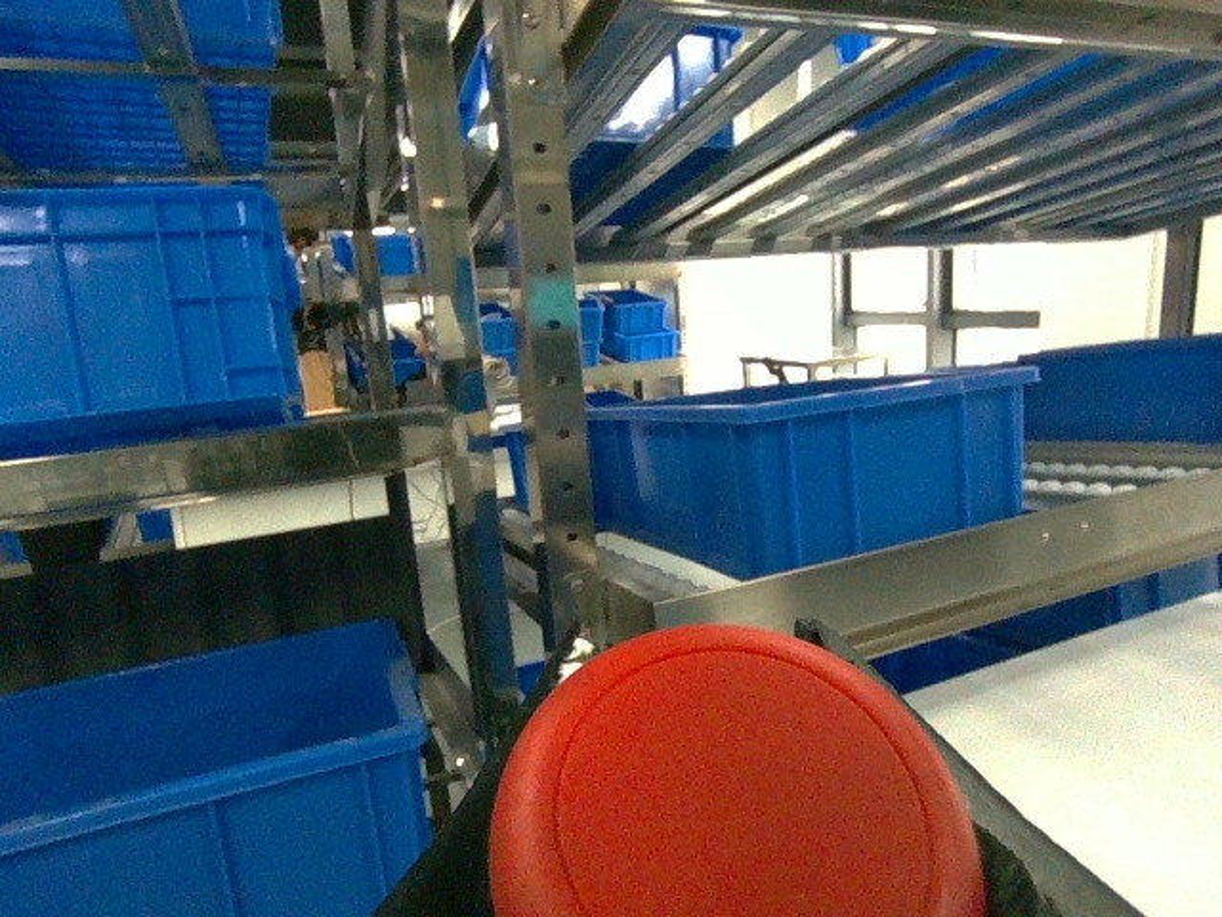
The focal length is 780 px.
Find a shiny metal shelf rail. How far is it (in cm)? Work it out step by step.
Position in the image: (90, 486)
Opposite edges: (218, 437), (226, 494)
Apparent span = √((226 − 218)² + (494 − 437)²) = 58 px
True span ≈ 4.0 cm
Distance from the camera = focal length × true span ÷ apparent span = 780 × 4.0 ÷ 58 = 53.8 cm
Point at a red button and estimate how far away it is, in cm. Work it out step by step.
Position in the image: (728, 772)
Opposite edges: (506, 771), (948, 771)
Apparent span = 948 − 506 = 442 px
True span ≈ 3.6 cm
Distance from the camera = focal length × true span ÷ apparent span = 780 × 3.6 ÷ 442 = 6.4 cm
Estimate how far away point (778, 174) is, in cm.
117.1
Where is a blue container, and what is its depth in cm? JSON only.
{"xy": [146, 314], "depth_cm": 53.2}
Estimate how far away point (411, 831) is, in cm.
56.3
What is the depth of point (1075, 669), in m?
0.845
